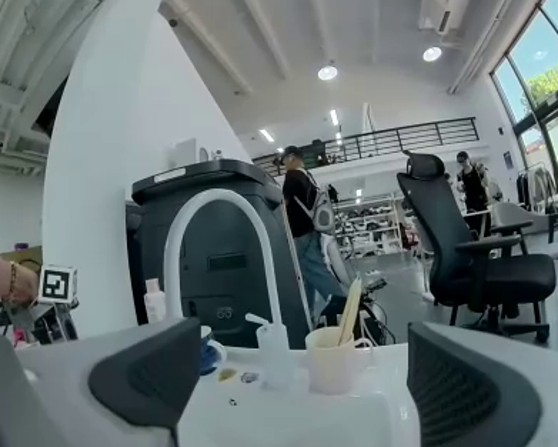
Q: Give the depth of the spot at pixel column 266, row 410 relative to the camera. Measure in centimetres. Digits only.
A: 30
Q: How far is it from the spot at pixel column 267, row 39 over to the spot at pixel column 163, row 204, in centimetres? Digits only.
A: 554
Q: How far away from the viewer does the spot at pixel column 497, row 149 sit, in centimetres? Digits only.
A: 363
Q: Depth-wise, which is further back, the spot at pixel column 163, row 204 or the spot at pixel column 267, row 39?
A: spot at pixel column 267, row 39
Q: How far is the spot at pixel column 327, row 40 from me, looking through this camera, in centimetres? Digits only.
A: 418
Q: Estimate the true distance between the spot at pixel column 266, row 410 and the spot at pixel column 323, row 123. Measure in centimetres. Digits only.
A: 646
